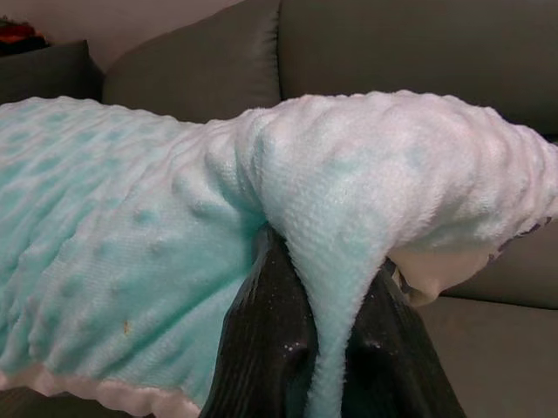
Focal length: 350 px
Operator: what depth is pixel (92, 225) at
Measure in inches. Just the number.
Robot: 4.7
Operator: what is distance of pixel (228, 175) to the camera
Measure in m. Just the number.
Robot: 0.104
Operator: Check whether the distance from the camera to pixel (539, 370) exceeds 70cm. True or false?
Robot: False.
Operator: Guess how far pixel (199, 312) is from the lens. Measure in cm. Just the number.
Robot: 10.5
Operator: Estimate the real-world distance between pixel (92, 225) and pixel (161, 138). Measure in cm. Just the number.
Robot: 5.3
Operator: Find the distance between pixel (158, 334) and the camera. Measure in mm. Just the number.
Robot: 105
